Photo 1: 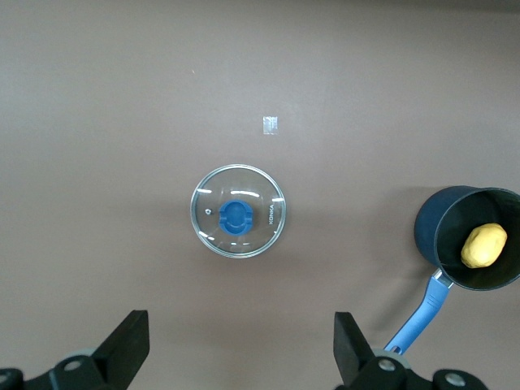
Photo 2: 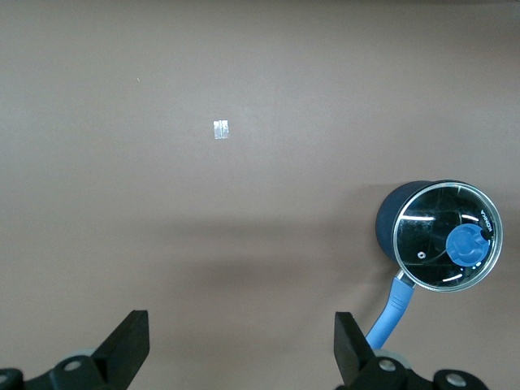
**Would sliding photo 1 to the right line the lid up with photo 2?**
Yes.

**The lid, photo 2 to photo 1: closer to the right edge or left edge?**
Left edge.

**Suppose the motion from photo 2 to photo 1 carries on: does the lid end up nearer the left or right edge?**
Left.

